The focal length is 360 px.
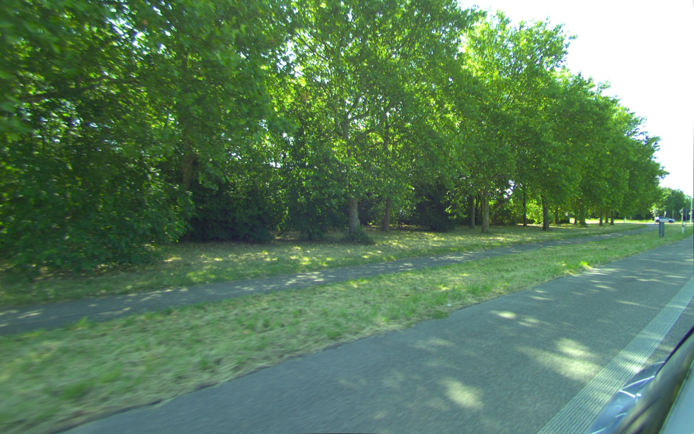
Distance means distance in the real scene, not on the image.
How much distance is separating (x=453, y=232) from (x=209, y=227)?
1980 centimetres

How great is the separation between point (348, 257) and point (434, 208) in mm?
20086

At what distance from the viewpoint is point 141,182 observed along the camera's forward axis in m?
13.0

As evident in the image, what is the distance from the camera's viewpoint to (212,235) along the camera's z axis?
57.7ft

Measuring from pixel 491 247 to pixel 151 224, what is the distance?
16.0 metres

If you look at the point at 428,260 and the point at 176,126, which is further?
the point at 428,260

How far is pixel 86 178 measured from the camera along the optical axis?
10.0 meters

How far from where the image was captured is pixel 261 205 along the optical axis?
59.9 ft

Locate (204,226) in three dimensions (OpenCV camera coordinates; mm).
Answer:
(-6870, 649, 17900)

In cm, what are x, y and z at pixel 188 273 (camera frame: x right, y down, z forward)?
(-435, 165, 1016)

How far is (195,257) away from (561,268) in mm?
12012

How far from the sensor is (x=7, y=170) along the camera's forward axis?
9.24 metres

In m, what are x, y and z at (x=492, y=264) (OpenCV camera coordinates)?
(4.74, 1.57, 11.30)

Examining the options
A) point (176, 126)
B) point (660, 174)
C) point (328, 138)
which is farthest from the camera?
point (660, 174)

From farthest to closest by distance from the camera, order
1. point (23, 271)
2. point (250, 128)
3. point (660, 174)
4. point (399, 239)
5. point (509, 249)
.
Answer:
point (660, 174)
point (399, 239)
point (509, 249)
point (23, 271)
point (250, 128)

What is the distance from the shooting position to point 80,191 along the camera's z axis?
9791 mm

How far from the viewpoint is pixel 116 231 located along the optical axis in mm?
9963

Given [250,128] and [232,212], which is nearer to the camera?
[250,128]

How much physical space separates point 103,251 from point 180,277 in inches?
88.4

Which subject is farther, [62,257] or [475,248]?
[475,248]

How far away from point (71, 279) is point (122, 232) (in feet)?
5.52

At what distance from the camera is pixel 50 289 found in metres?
8.06

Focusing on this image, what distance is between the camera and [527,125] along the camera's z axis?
24.2 meters
